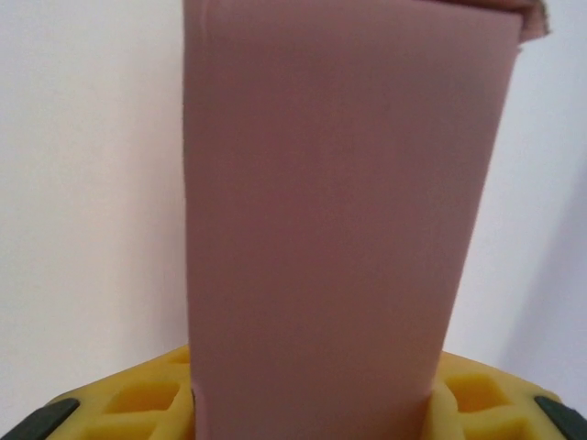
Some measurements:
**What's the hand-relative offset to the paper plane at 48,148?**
I'd need a view that shows the paper plane, and this one doesn't.

**How far do the fingertips need to slide left or right to match up with the plain pink thin-card box at 339,212?**
For the fingers to line up with the plain pink thin-card box at 339,212, the hand should shift 0.6 centimeters to the right.

